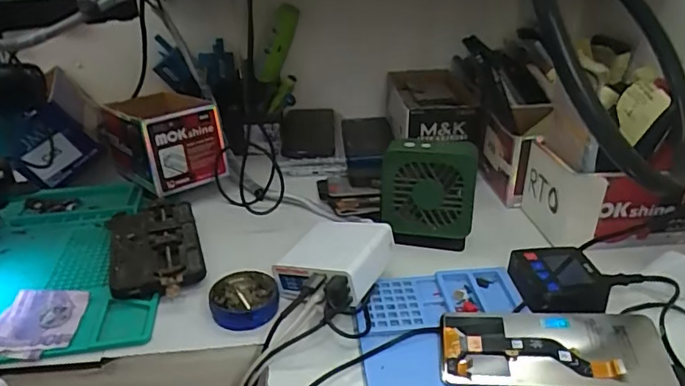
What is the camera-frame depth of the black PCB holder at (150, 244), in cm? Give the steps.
Opposite edges: (108, 265), (205, 265)
Actual size across the line of sight ≈ 10.0 cm
Size in pixels = 205 − 108 = 97 px
Focal length ≈ 530 px
Distance from the camera = focal length × actual size / size in pixels = 530 × 10.0 / 97 = 54.6 cm
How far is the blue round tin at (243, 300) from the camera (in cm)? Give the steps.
Opposite edges: (208, 299), (279, 299)
Actual size across the line of sight ≈ 6.5 cm
Size in pixels = 279 − 208 = 71 px
Distance from the camera = focal length × actual size / size in pixels = 530 × 6.5 / 71 = 48.5 cm
